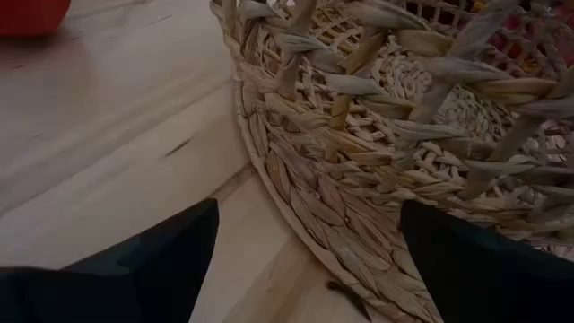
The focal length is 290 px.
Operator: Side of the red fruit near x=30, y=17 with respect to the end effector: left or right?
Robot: Left
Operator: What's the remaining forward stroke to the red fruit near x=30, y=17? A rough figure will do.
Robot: 11 centimeters
